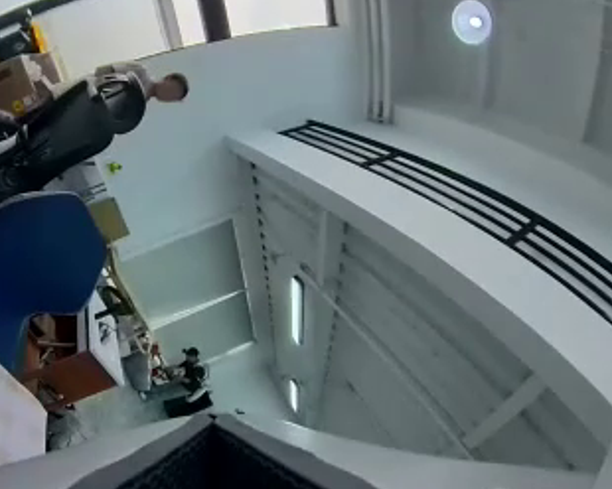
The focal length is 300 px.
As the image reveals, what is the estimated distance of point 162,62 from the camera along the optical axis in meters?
2.75

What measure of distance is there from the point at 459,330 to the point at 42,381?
2.70m

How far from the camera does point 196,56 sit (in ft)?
9.63

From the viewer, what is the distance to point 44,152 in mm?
764

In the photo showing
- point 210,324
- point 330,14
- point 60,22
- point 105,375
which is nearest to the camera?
point 105,375

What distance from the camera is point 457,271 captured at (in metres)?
1.60

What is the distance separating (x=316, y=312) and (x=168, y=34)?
12.022 ft

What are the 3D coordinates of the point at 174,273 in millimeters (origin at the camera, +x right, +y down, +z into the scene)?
(-1906, 412, 4064)

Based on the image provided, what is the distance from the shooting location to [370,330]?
2.94m

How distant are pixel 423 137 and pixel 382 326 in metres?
2.62

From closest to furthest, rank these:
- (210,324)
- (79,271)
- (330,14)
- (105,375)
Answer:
1. (79,271)
2. (105,375)
3. (330,14)
4. (210,324)

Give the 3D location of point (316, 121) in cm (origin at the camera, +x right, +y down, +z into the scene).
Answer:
(20.9, -175.2, 424.7)

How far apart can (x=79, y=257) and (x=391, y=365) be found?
2.67m

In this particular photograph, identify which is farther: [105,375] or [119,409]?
[119,409]

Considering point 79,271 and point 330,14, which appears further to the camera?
point 330,14

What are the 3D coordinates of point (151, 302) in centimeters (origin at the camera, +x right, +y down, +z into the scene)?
(-233.0, 89.1, 405.3)

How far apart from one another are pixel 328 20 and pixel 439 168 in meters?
2.75

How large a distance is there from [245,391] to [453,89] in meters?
5.78

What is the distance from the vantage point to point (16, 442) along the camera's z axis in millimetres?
240

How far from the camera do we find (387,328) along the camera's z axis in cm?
270.0

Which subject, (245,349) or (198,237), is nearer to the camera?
(198,237)

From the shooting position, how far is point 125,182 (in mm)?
3052

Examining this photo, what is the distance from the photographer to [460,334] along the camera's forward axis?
6.679 ft
